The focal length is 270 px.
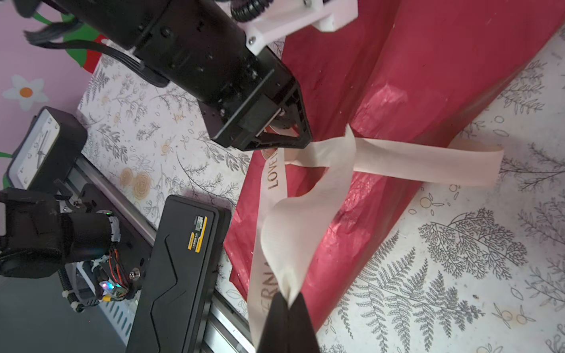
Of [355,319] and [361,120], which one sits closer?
[361,120]

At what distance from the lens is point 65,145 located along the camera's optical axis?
1.545 feet

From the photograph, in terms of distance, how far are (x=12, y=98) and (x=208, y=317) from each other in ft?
1.736

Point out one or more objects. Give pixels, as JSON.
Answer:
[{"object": "cream lettered ribbon", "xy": [305, 221]}]

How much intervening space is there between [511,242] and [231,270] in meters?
0.271

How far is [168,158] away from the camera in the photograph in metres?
0.394

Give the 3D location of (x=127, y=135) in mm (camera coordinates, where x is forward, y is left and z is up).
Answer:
(444, 255, 64)

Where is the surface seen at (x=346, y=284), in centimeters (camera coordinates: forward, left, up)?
(23.5, -5.5, -8.5)

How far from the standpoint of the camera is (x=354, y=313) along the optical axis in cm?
26.1

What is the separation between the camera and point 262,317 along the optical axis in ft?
0.486

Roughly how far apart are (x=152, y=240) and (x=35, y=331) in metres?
0.288

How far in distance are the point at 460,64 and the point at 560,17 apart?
70mm

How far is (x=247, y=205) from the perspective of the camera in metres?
0.286

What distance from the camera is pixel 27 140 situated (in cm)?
49.6

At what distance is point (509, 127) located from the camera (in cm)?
22.0

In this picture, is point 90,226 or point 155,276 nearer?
point 155,276

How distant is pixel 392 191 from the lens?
0.206 metres

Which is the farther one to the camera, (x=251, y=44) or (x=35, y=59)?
(x=35, y=59)
